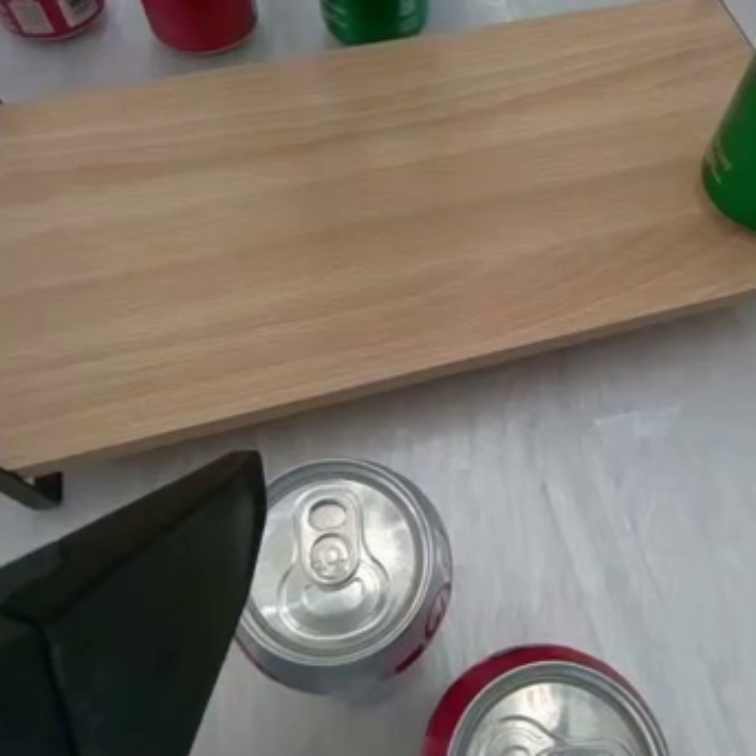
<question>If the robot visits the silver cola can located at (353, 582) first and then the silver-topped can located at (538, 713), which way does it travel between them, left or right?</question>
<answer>right</answer>
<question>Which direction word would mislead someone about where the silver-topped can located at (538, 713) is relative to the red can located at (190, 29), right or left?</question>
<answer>left</answer>
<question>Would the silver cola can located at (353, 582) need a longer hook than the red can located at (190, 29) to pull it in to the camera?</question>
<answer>no</answer>
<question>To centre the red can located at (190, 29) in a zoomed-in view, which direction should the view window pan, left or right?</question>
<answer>left</answer>
